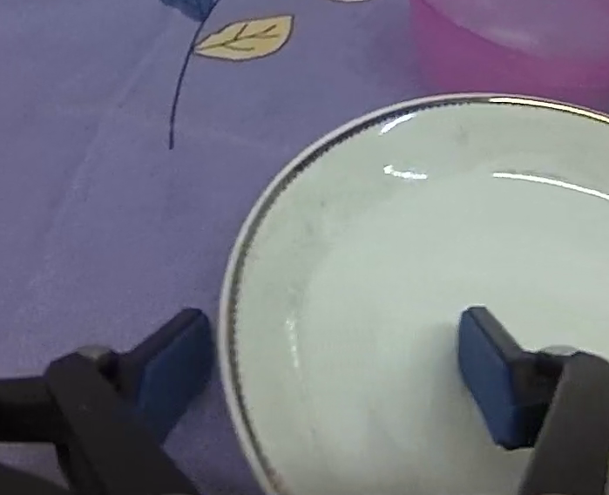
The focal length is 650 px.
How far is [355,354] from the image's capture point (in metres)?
0.15

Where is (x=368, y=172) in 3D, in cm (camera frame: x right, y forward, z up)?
(1.7, 17.6, 2.0)

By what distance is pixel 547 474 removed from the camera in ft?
0.22

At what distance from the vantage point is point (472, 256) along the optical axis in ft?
0.57

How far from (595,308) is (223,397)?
10.1cm

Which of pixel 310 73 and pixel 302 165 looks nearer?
pixel 302 165

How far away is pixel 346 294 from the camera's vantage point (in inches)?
6.29

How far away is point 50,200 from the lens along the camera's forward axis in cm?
19.4

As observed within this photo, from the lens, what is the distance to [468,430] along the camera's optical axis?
0.14 m

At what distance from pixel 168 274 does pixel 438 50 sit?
0.405ft

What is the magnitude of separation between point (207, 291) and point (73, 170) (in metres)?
0.07

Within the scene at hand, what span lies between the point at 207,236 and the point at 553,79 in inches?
4.92

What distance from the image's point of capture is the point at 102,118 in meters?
0.22

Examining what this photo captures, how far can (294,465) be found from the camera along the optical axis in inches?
5.12

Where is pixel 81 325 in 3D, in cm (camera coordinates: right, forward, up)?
(-5.9, 16.6, -2.2)

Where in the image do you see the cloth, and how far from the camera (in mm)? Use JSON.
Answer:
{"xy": [0, 109], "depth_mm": 221}

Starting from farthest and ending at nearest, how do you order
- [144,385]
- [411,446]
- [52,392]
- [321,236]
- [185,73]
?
1. [185,73]
2. [321,236]
3. [411,446]
4. [144,385]
5. [52,392]

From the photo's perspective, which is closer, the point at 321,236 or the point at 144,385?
the point at 144,385
